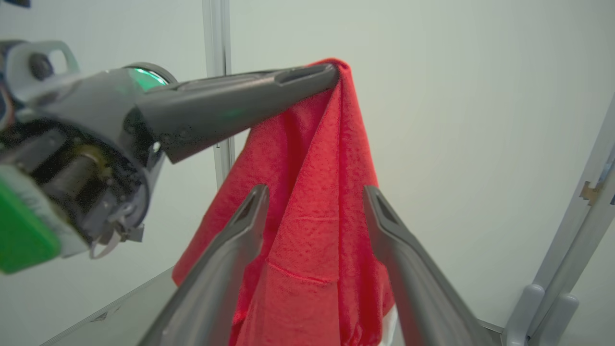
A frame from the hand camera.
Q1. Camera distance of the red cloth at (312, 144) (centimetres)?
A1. 11.9cm.

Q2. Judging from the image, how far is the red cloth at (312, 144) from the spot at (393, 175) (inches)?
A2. 22.1in.

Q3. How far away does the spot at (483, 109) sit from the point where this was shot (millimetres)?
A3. 501mm.

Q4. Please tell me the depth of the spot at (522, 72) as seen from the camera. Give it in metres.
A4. 0.452m.

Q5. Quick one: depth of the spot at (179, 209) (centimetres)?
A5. 72.3cm.

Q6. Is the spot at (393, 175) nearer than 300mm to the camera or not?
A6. Nope.

